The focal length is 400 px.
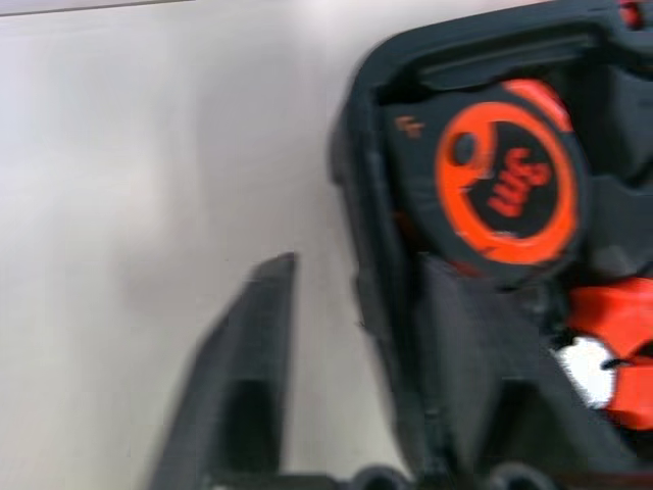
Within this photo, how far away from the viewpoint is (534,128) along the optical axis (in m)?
0.110

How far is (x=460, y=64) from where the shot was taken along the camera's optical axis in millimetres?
111

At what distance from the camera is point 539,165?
0.359 feet

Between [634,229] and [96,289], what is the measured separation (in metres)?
0.155

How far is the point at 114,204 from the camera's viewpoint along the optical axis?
117 millimetres

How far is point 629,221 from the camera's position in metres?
0.115

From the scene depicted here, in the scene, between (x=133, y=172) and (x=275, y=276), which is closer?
(x=275, y=276)

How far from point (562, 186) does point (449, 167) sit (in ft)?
0.117

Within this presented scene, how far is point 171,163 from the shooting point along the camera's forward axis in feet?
0.401

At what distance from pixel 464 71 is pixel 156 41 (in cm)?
9.4

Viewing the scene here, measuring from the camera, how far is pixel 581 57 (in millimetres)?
122

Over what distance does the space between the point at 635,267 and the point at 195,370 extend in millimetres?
121

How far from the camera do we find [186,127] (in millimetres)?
125

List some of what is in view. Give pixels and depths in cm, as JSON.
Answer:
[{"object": "tape measure", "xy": [506, 175], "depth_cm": 10.7}]

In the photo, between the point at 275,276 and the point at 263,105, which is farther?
the point at 263,105

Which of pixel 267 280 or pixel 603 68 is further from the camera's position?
pixel 603 68

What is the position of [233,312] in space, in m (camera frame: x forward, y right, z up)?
(0.077, -0.018, -0.013)

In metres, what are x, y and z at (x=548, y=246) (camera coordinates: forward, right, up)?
(0.107, 0.059, 0.000)
